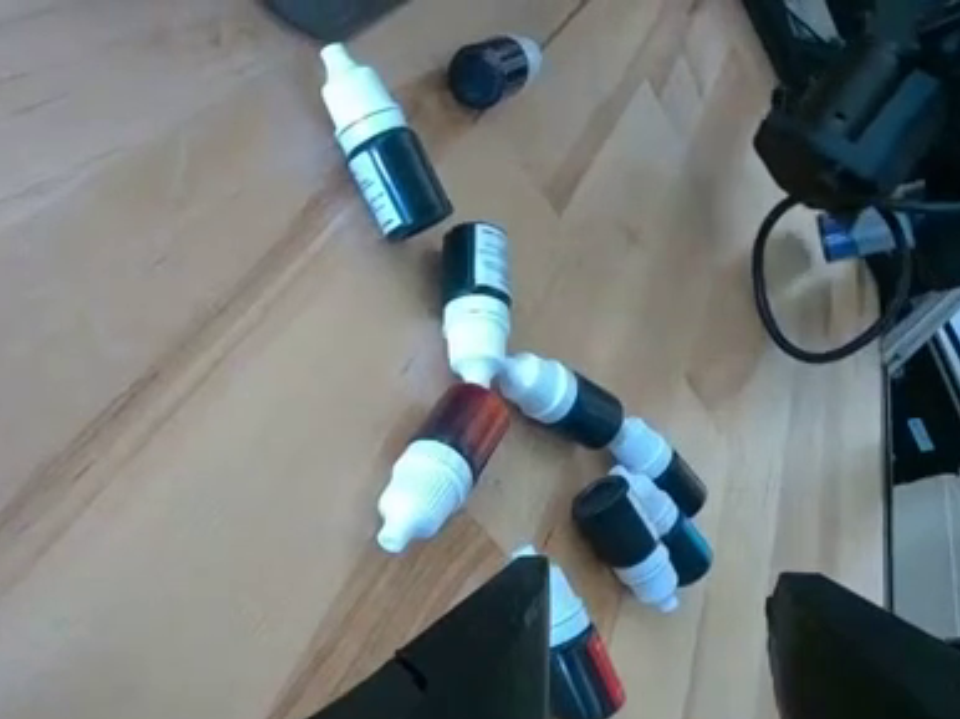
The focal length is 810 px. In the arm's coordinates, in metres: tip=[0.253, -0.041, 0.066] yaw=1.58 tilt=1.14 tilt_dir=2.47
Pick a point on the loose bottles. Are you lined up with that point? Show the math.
Loose bottles: at (583, 675)
Going straight down, the gripper lands at: (304, 664)
Gap right in the image ≈ 0.071 m
Gap up in the image ≈ 0.006 m
Image right, in the arm's axes = (cos(yaw), sin(yaw)) = (cos(1.58), sin(1.58)) = (-0.009, 1.000)
Image up, in the arm's axes = (-sin(yaw), cos(yaw)) = (-1.000, -0.009)
Move = gap right × image right + gap up × image up = 0.071 × (-0.009, 1.000) + 0.006 × (-1.000, -0.009) = (-0.007, 0.071) m
Goal = tip + move = (0.253, -0.041) + (-0.007, 0.071) = (0.246, 0.030) m
Distance to move = √((-0.007)² + 0.071²) = 0.071 m
Lined up (within 0.02 m)? 0.071 ≥ 0.02, so no
